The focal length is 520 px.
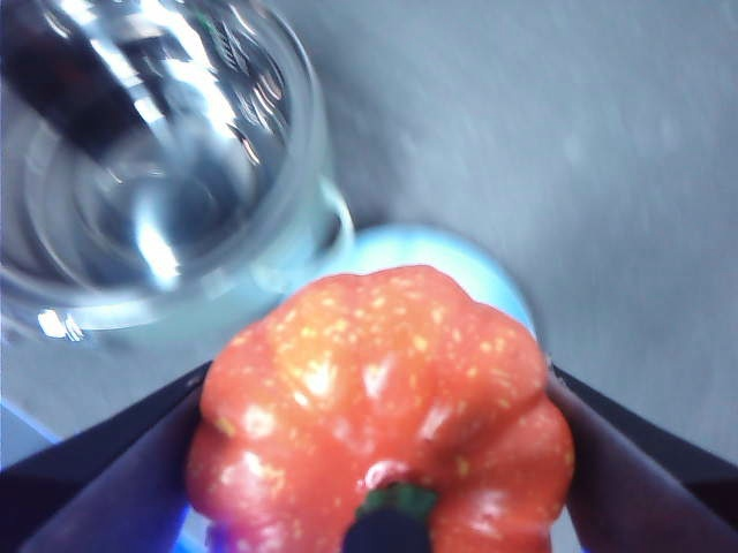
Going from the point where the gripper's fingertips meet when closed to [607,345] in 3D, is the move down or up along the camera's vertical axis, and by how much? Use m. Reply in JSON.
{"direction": "down", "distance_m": 0.030}

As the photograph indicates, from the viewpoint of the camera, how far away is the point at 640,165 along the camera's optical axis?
45.3 centimetres

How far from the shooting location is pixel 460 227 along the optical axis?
1.429 ft

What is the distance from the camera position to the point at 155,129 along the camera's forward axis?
41.2cm

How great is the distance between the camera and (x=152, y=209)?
411 mm

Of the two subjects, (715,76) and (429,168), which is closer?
(429,168)

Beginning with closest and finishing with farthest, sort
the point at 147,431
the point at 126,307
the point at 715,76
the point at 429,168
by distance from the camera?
the point at 147,431
the point at 126,307
the point at 429,168
the point at 715,76

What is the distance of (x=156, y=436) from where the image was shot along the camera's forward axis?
0.309ft

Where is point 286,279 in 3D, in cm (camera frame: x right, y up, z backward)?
(-5.9, -0.3, -33.1)

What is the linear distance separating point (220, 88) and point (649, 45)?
385mm

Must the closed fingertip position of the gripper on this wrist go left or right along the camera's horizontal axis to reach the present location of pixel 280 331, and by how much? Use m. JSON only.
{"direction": "left", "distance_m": 0.019}

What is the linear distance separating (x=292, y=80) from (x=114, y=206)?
7.22 inches

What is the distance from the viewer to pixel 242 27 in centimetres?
34.1

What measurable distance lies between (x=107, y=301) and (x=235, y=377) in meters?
0.23

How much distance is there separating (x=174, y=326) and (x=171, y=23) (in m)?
0.20

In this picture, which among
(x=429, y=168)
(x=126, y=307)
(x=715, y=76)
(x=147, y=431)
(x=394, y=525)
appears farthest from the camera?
(x=715, y=76)

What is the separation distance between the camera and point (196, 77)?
1.269 feet

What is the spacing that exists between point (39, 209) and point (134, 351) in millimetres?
124

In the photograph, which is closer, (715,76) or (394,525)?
(394,525)

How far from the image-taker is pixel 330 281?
0.346ft

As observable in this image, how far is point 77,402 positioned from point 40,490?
0.39m

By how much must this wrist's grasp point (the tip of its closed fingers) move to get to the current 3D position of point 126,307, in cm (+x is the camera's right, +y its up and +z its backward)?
(-13.6, 0.9, -14.8)

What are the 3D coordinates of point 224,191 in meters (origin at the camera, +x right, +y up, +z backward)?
(-0.123, 0.067, -0.415)

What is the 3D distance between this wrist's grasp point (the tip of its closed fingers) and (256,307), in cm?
23.6

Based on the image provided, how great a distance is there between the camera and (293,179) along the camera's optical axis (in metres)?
0.31

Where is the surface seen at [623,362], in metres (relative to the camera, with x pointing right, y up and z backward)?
(0.195, -0.070, -0.416)

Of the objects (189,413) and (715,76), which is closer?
(189,413)
